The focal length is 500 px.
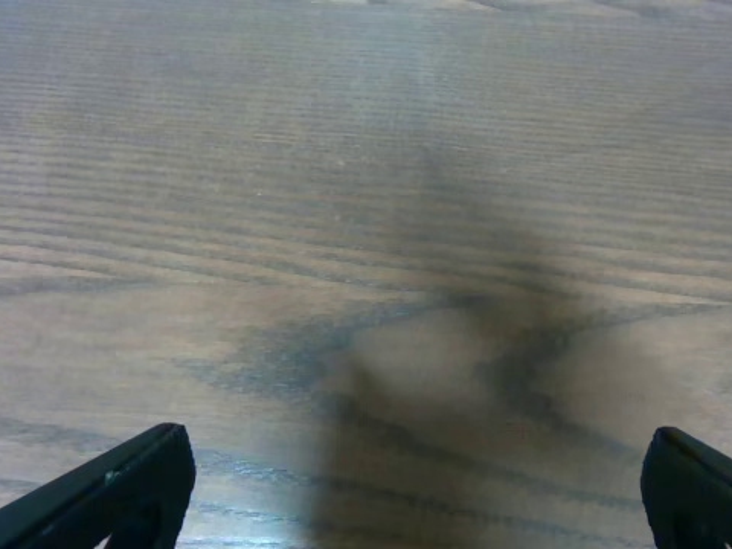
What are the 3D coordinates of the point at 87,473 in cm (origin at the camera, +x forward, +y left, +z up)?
(7.6, 4.0, -2.9)

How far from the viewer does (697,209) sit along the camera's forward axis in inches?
8.69

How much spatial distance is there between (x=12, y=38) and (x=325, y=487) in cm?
29.3

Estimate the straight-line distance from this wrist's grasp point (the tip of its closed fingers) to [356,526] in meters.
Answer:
0.102

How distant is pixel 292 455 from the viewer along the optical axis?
0.190 metres

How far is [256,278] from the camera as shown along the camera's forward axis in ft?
0.724

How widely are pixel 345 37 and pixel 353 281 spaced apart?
14.8 cm

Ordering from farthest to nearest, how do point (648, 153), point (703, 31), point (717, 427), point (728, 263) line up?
point (703, 31) > point (648, 153) > point (728, 263) > point (717, 427)

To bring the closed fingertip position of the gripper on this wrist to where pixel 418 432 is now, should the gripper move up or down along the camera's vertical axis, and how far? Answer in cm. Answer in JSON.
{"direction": "down", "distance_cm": 2.7}

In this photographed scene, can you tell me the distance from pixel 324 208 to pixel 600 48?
181 mm

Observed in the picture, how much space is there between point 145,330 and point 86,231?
5.9 cm

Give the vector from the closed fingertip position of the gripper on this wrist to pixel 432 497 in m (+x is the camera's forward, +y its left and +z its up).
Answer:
(0.085, -0.017, -0.048)

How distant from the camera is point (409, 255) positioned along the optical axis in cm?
22.0

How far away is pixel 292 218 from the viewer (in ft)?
0.761

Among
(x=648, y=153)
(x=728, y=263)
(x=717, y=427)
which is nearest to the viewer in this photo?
(x=717, y=427)

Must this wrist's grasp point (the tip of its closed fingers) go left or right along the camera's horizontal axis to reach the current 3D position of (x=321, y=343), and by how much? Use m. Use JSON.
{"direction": "left", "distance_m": 0.026}

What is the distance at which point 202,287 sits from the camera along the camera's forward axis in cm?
22.1

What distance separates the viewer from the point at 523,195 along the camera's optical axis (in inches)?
9.04

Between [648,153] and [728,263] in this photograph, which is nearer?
[728,263]

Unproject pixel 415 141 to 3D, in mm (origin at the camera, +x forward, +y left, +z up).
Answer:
(246, -25, 66)

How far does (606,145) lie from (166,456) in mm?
235

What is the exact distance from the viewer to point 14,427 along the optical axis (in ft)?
0.661

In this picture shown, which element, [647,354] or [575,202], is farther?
[575,202]

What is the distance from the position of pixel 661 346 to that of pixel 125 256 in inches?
9.24

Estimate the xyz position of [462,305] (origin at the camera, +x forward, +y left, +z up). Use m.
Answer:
(0.209, -0.042, -0.013)

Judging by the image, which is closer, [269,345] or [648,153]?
[269,345]

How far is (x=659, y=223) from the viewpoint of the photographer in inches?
8.63
